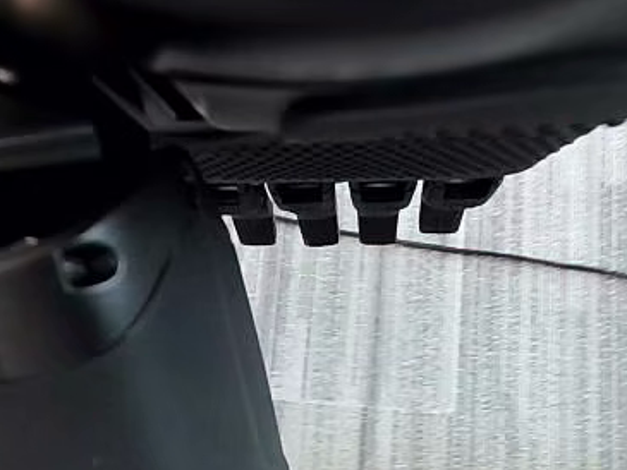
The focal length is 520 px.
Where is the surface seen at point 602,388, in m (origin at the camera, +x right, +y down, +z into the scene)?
(0.310, 0.164, 0.533)

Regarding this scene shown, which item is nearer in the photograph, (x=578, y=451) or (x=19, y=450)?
(x=19, y=450)

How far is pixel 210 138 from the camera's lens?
0.068 m

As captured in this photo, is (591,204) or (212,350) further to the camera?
(591,204)

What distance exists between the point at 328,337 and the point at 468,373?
17.1 cm

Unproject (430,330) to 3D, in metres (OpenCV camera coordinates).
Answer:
(0.138, 0.113, 0.597)

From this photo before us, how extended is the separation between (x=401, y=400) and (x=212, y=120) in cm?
56.6

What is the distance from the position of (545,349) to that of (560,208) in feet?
0.545

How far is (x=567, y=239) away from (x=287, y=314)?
34.5 centimetres

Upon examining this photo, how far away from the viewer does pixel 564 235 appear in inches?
23.43

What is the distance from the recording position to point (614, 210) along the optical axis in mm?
591

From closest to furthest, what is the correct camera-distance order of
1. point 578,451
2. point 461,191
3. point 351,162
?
point 351,162, point 461,191, point 578,451

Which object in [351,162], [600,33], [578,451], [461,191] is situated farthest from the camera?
[578,451]

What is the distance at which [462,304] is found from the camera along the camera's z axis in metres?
0.597

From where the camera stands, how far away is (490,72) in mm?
54

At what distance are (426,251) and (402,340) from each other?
0.372 feet

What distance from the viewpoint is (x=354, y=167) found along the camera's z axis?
79 millimetres

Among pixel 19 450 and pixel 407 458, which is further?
pixel 407 458

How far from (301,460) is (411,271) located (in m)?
0.264

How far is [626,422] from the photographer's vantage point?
0.517m

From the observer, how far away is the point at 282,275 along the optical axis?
2.237 feet

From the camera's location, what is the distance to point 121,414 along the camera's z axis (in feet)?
0.175

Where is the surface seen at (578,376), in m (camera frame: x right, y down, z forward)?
(0.288, 0.154, 0.542)
